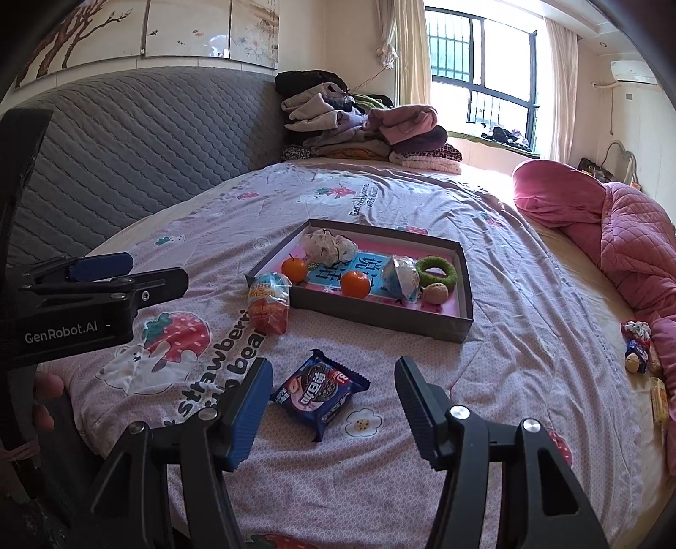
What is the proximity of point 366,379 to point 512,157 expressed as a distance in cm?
311.0

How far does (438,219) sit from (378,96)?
2.432 metres

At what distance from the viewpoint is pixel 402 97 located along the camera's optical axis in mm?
2000

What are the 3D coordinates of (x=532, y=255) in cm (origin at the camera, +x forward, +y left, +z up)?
(46.4, -45.2, 9.1)

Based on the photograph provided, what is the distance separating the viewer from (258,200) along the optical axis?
67.6 cm

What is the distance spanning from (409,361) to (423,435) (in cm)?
3.9

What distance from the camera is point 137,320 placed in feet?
0.975

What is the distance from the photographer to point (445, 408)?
0.259ft

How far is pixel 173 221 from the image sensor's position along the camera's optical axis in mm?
572

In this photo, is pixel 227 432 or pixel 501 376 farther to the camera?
pixel 501 376

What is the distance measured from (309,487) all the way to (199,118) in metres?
1.151

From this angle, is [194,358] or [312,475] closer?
[312,475]

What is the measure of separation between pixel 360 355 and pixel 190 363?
7.61 inches

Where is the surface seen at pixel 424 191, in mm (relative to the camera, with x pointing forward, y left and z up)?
(742, -283, 328)

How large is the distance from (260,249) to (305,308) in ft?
0.616

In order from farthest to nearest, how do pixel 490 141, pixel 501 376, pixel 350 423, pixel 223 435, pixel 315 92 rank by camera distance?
pixel 490 141 → pixel 315 92 → pixel 501 376 → pixel 350 423 → pixel 223 435

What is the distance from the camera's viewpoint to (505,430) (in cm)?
6.6

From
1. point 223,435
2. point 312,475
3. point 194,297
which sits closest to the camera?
point 223,435

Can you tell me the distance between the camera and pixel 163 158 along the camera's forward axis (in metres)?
0.652

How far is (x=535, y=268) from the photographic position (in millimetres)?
427

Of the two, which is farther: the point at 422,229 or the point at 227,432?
the point at 422,229

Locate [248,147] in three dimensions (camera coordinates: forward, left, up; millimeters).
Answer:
(1060, 422, 717)

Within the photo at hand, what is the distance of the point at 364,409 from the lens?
22.0cm
